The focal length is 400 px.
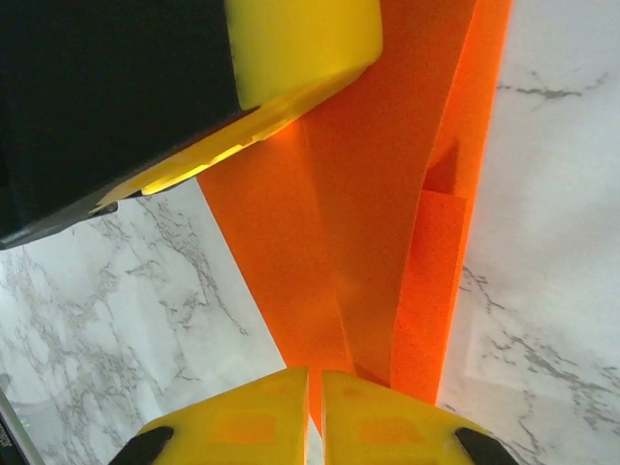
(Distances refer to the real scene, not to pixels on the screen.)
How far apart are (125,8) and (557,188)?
0.249ft

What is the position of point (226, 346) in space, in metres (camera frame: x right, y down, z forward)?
(-0.029, 0.040, 0.140)

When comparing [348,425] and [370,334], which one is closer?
[348,425]

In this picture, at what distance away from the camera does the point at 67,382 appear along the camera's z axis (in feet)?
0.798

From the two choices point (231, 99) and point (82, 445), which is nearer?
point (231, 99)

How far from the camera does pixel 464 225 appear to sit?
0.269 ft

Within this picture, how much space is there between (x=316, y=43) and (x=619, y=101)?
2.05 inches

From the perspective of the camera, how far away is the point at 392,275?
0.297ft

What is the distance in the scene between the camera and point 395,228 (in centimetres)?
8.8

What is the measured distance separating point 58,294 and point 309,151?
210mm

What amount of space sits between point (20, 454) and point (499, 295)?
16.29 inches

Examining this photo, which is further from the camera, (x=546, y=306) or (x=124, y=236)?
(x=124, y=236)

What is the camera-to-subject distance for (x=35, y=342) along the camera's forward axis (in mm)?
274

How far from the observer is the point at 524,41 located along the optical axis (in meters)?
0.074

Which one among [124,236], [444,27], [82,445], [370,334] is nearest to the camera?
[444,27]

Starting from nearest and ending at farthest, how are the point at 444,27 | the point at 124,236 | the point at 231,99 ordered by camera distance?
the point at 231,99
the point at 444,27
the point at 124,236

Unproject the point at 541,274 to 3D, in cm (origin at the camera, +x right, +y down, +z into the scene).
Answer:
(4.5, 0.8, 7.6)

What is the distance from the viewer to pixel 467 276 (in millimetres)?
85

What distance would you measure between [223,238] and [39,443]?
0.284 metres

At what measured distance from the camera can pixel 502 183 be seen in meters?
0.079

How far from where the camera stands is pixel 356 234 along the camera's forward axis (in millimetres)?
95

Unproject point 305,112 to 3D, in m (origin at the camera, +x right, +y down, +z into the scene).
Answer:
(-0.001, -0.029, 0.096)
